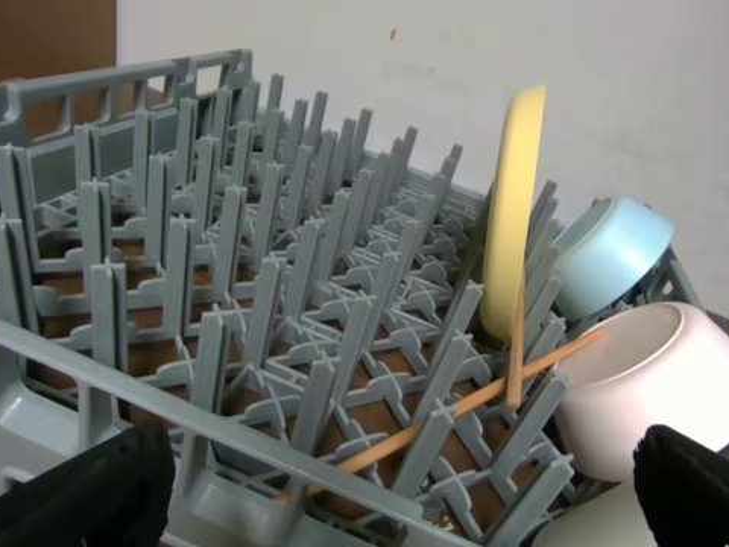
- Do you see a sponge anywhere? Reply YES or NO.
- NO
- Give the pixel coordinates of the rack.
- x=114, y=304
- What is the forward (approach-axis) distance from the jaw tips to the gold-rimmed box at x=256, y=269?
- gold-rimmed box not found
